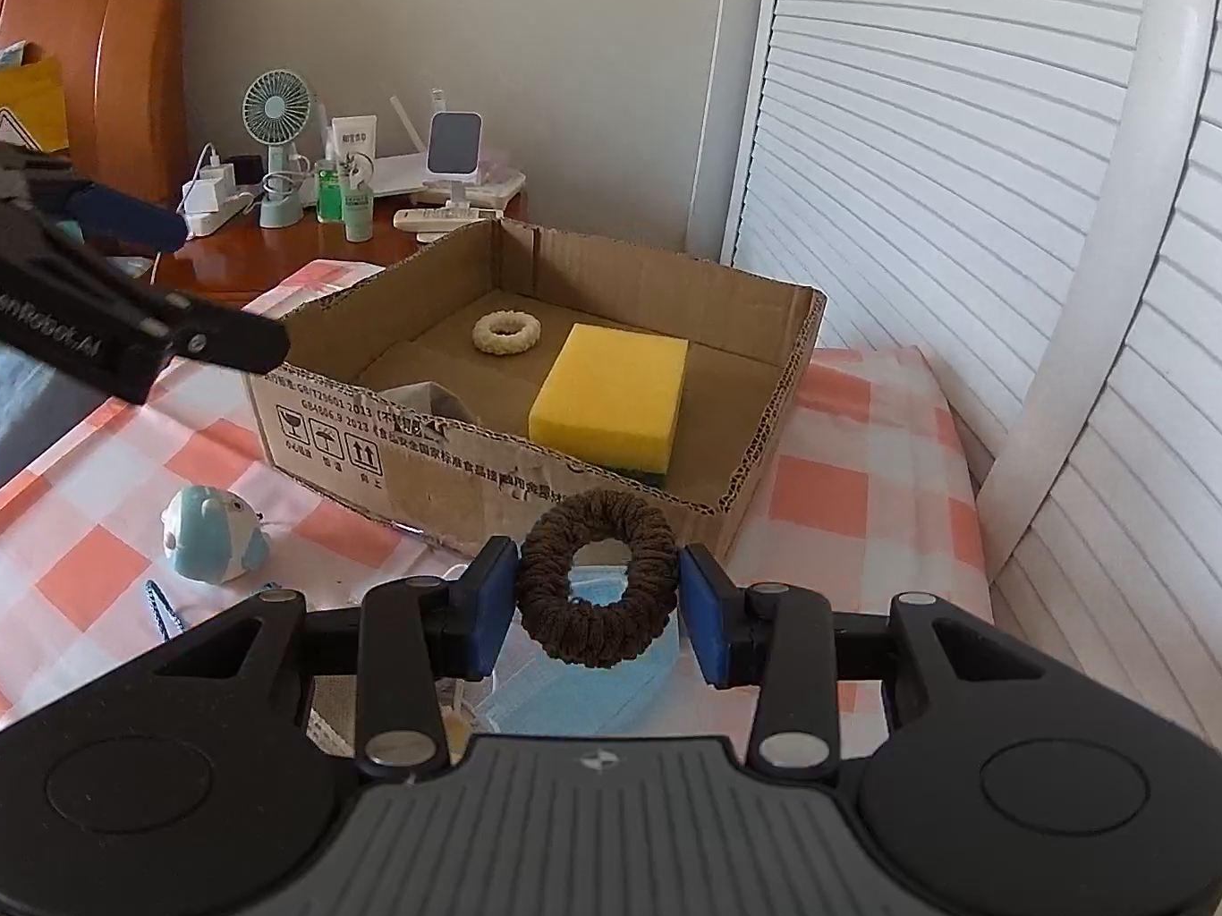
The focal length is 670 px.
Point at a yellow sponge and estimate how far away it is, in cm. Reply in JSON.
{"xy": [609, 399], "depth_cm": 33.9}
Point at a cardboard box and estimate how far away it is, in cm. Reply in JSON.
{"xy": [460, 484], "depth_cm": 27.7}
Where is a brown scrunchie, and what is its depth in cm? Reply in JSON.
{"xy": [574, 630], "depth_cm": 12.6}
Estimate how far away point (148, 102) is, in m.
0.680
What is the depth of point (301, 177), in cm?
82.1
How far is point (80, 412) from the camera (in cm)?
57.8
